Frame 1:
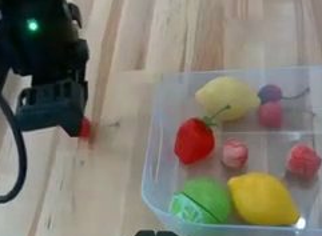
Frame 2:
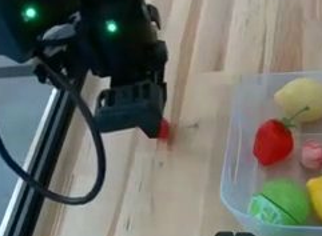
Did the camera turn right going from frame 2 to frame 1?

Yes

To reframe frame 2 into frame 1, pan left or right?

Right

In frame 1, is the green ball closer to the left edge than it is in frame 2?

Yes

